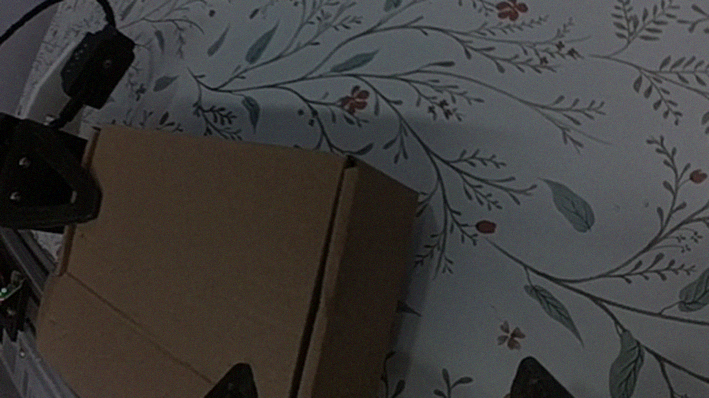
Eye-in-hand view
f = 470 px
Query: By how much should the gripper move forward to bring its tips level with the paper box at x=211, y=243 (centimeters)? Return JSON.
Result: {"answer_cm": 7}
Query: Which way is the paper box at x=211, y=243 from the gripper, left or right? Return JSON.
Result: {"answer": "left"}
